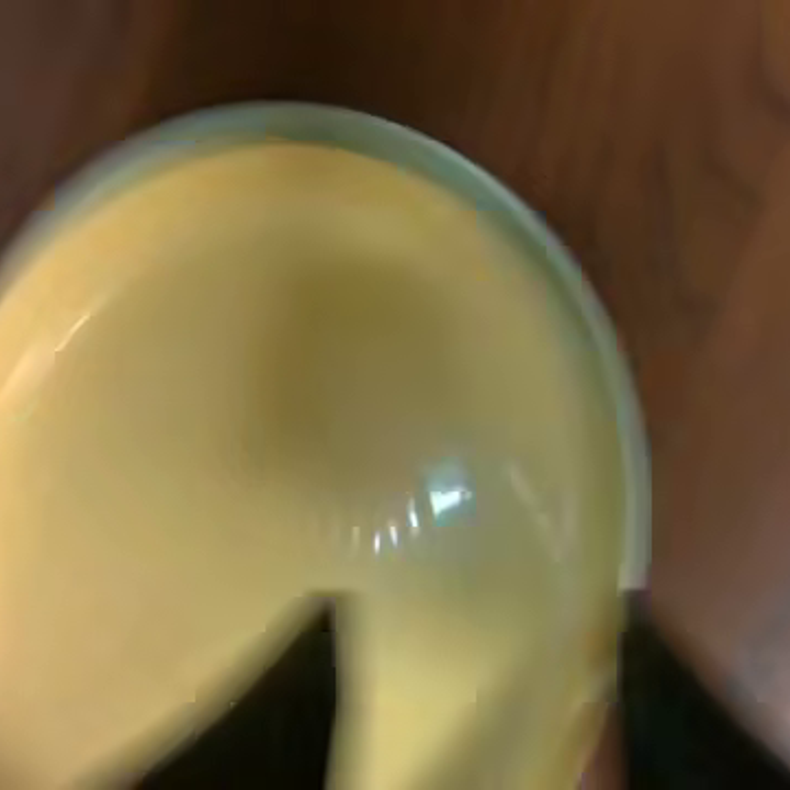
> To grab the yellow plate @ (x=238, y=418), do I steer left or right?
left
